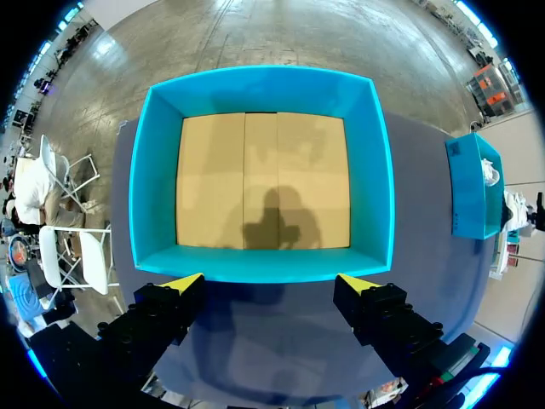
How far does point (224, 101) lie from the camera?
0.959 ft

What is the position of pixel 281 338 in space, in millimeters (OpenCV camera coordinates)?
(25, 305, 344)

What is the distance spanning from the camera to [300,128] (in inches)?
13.34

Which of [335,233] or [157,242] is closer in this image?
[157,242]

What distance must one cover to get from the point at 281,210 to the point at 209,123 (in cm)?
23.6

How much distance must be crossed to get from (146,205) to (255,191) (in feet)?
0.653

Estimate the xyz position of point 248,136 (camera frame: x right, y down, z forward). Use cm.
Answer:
(-4.5, -14.4, 33.8)

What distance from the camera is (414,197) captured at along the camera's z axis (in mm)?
346

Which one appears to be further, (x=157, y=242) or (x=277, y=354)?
(x=277, y=354)

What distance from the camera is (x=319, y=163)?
0.340 meters

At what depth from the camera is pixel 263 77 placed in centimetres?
22.9

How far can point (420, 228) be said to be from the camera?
0.346 meters

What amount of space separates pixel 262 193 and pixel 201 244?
160 millimetres

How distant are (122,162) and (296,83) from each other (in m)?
0.452

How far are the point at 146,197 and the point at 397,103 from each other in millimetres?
1837

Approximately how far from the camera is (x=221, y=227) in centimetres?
33.9

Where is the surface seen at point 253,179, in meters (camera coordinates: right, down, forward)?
(-0.034, -0.056, 0.339)

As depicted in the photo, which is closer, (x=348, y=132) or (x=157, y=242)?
(x=157, y=242)

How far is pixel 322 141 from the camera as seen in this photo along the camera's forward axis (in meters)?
0.340

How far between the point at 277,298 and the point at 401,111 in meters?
1.732

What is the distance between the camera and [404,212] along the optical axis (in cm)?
34.6
